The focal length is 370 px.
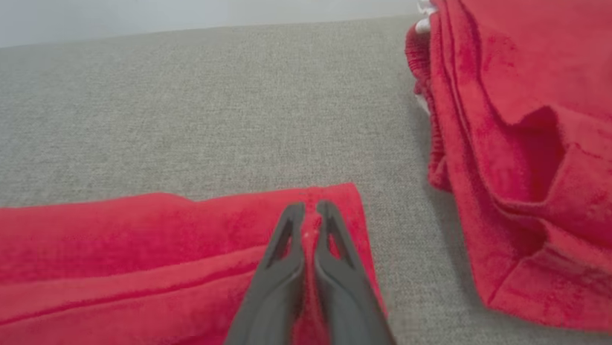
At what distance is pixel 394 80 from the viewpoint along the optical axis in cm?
21.5

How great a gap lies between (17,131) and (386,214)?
185 mm

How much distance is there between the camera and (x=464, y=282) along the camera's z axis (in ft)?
0.382

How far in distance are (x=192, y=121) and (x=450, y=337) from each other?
0.150m

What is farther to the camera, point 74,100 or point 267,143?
point 74,100

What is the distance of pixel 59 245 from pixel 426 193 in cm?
13.1

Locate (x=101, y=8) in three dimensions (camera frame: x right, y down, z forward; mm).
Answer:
(-240, -192, 453)

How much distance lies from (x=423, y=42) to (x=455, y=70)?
37 millimetres

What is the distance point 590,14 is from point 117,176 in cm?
21.0

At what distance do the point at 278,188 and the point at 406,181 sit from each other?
5.3 cm

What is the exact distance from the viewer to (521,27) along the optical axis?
146 mm

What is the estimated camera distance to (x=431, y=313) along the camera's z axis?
0.359 feet

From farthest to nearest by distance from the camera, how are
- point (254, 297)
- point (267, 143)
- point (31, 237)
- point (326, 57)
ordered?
point (326, 57) → point (267, 143) → point (31, 237) → point (254, 297)

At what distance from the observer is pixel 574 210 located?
0.085 m

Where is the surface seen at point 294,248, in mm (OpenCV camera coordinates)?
(-3, 18, 84)

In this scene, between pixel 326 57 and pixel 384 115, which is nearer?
pixel 384 115

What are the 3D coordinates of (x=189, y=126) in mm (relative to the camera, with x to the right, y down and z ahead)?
(-56, -22, 183)

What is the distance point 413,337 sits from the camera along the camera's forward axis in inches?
4.11

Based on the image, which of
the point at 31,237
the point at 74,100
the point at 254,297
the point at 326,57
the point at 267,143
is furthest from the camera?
the point at 326,57

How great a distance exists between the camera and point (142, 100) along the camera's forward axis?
20.5 cm

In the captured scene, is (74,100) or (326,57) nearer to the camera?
(74,100)

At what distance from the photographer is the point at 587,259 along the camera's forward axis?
0.084 metres

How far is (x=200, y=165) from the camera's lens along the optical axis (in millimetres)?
160
